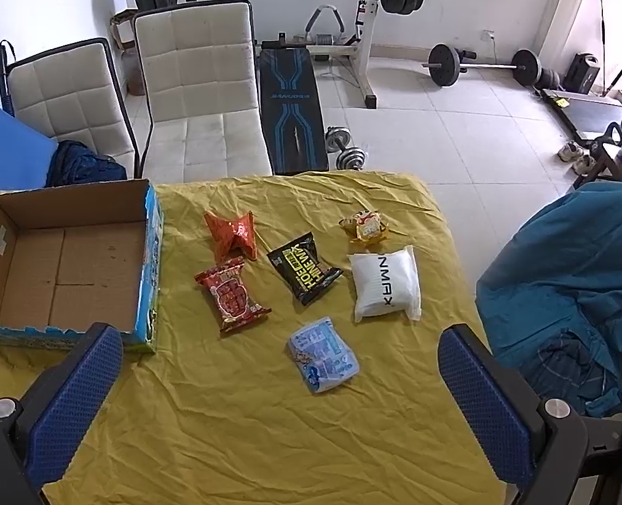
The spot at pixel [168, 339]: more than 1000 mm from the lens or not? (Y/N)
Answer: N
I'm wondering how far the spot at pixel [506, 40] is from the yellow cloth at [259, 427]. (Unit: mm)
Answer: 2968
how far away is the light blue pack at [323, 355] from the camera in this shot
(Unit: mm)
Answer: 585
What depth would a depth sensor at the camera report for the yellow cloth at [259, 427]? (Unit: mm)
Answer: 550
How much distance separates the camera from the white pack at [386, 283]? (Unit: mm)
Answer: 646
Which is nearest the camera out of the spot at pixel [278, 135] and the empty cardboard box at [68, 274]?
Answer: empty cardboard box at [68, 274]
